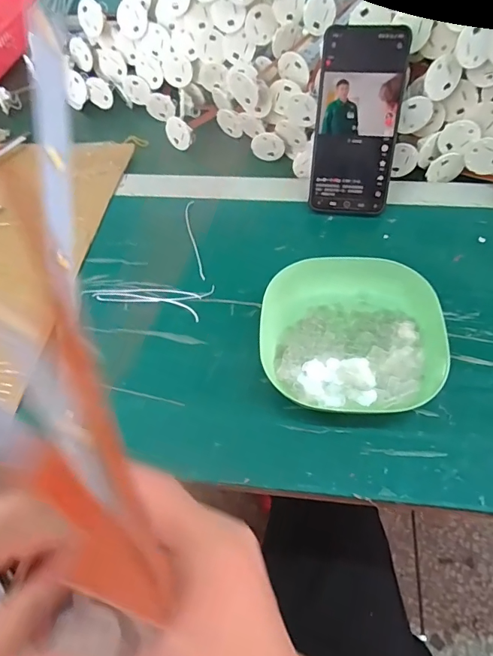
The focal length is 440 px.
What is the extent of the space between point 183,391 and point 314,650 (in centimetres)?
31.0

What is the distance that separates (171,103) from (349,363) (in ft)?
1.375

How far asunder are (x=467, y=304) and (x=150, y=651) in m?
0.346

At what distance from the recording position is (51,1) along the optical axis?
0.776 metres

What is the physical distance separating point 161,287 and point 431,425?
264mm

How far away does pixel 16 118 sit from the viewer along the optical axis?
1.992 ft

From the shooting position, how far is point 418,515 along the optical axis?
0.951m

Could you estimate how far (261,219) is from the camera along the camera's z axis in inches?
18.08

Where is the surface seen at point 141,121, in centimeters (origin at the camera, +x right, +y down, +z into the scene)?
(-14.0, -27.6, 58.1)

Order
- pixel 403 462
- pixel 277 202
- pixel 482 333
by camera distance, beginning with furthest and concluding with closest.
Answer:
pixel 277 202, pixel 482 333, pixel 403 462

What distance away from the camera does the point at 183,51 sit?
52.6cm

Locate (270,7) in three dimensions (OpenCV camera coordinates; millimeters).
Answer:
(27, -351, 475)

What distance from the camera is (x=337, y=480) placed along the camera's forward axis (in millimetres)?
315

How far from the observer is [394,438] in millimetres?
328

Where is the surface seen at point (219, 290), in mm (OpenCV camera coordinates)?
(-26, -35, 410)

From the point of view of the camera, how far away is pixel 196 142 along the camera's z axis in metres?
0.547

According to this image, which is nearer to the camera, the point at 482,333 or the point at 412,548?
the point at 482,333

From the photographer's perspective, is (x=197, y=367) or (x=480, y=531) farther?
(x=480, y=531)

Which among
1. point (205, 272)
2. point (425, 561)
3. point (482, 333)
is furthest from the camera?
point (425, 561)

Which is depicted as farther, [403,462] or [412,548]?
[412,548]

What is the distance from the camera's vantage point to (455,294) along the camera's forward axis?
1.266 feet

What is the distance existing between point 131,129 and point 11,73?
0.257 m

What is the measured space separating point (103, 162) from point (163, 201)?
0.343 feet
